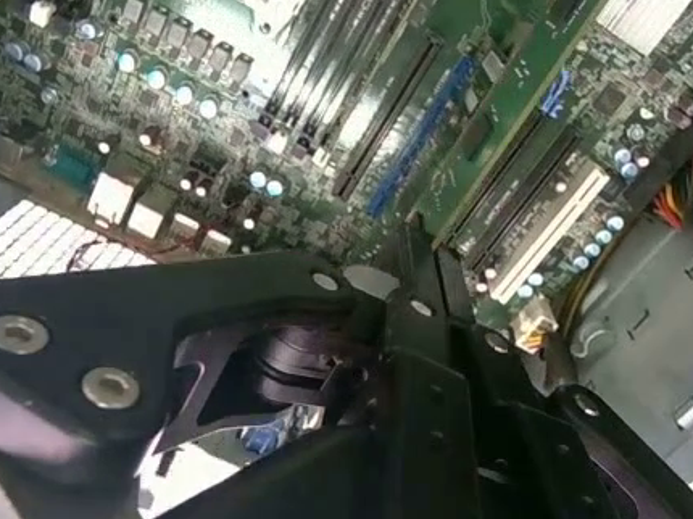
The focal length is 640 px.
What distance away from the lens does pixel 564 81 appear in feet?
0.939

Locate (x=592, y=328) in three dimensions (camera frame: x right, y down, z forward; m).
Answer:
(0.124, 0.035, 0.315)

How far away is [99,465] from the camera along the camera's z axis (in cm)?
6.8

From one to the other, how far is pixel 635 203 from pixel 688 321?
7.0 cm

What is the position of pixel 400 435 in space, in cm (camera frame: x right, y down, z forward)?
(0.7, 2.3, 8.0)

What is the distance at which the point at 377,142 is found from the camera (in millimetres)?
318

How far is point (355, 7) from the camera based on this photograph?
0.940 feet

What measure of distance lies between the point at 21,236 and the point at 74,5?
0.105 m

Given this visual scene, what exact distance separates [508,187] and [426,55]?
0.080 meters

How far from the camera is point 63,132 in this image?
330mm

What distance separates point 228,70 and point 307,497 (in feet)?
0.875

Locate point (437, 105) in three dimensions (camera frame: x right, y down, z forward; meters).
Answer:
(0.043, -0.073, 0.305)

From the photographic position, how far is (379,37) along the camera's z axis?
29.4 centimetres

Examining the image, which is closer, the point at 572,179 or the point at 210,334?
the point at 210,334

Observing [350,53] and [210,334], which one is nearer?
[210,334]

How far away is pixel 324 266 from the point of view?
120 mm

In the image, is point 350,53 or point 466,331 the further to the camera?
point 350,53

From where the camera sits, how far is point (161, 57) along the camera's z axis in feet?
1.009

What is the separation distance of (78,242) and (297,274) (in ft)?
0.725

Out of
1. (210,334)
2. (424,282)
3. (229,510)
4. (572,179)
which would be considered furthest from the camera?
(572,179)

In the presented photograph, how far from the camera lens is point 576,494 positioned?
0.083 m

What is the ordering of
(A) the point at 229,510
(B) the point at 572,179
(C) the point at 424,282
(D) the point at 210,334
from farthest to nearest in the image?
1. (B) the point at 572,179
2. (C) the point at 424,282
3. (D) the point at 210,334
4. (A) the point at 229,510

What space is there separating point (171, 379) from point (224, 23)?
252 millimetres
